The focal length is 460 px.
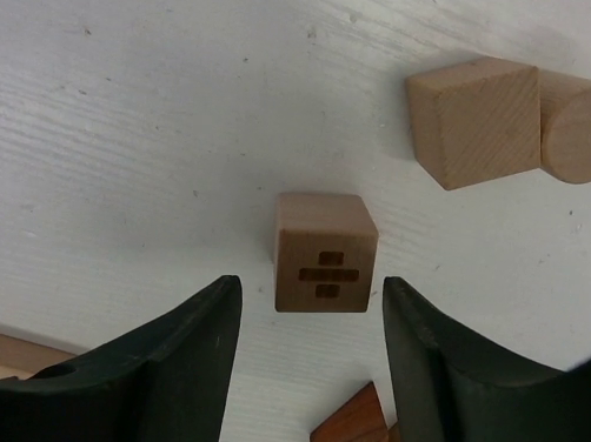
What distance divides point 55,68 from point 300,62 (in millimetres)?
73

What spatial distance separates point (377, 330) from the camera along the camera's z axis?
18.9cm

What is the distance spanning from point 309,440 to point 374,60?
17.0 centimetres

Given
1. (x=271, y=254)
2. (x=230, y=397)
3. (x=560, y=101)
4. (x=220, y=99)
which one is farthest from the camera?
(x=230, y=397)

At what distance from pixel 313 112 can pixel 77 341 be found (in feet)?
0.41

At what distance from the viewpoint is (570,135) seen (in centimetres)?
12.7

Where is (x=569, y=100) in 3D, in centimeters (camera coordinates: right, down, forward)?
(7.7, -3.4, 12.3)

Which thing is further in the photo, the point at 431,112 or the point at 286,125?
the point at 286,125

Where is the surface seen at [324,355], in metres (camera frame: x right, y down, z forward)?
(0.012, 0.057, 0.193)

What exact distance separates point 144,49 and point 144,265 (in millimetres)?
74

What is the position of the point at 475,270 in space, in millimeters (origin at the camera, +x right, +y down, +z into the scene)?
(72, 20, 179)

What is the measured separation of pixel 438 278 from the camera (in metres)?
0.18

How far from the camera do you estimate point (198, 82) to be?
145mm

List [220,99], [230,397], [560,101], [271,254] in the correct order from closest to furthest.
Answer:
[560,101] < [220,99] < [271,254] < [230,397]

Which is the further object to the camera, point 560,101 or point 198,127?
point 198,127

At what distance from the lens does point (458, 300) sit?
18.5 cm

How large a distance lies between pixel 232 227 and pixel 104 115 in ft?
0.18

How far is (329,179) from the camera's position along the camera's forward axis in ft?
0.53

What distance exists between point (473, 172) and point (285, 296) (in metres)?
0.07

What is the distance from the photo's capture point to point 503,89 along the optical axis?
0.12m

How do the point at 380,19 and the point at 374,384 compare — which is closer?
the point at 380,19

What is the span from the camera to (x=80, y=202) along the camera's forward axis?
0.16 metres

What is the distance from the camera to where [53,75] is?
14.3cm
